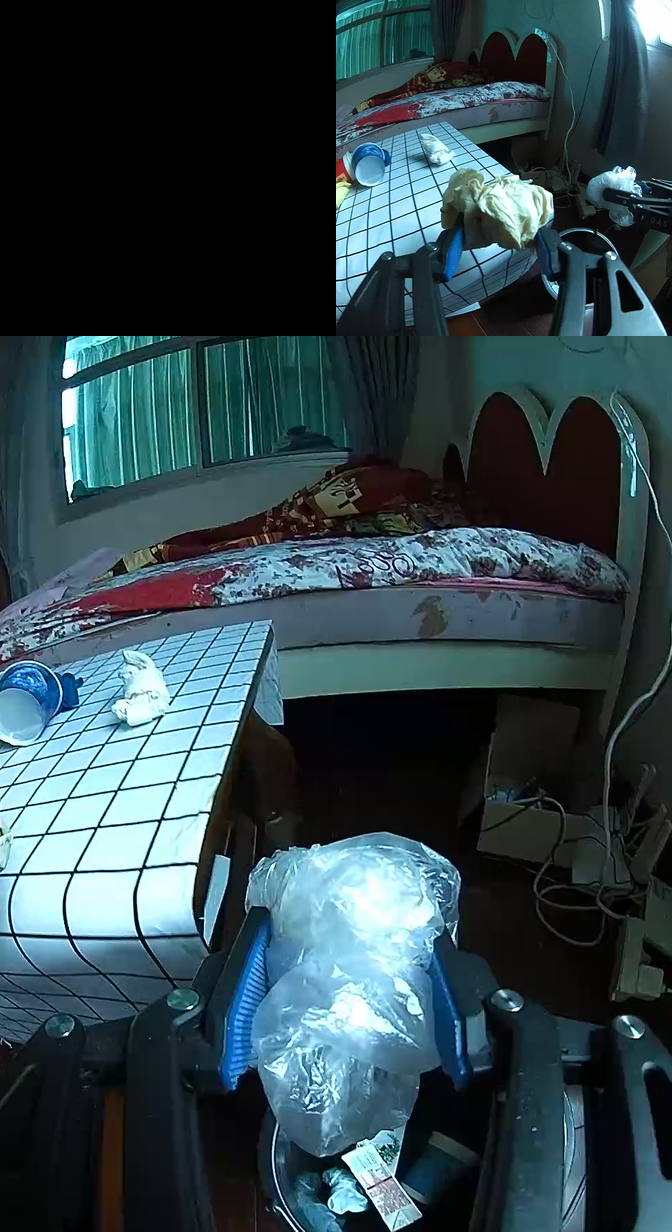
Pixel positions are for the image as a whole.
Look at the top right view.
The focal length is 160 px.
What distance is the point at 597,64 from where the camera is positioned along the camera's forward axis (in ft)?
1.743

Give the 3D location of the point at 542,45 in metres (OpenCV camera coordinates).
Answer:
(0.261, -0.810, 0.790)

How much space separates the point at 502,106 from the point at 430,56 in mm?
1663

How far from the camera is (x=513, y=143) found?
101.0 cm

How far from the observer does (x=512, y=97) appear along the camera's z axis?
31.32 inches

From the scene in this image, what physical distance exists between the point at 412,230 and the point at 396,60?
7.347 ft

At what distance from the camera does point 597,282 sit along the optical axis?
0.055m

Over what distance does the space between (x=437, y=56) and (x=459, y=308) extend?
2224 millimetres

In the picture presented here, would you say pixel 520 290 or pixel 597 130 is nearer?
pixel 520 290

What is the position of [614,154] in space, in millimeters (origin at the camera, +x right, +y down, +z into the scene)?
(480, -65, 563)

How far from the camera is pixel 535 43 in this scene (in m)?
0.825

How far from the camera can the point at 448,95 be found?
650 mm

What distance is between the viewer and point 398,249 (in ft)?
0.459

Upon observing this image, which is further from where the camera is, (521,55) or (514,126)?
(521,55)

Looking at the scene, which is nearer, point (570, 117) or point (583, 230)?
point (583, 230)

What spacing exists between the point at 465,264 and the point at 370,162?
0.248m

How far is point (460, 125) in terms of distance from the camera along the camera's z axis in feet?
2.220
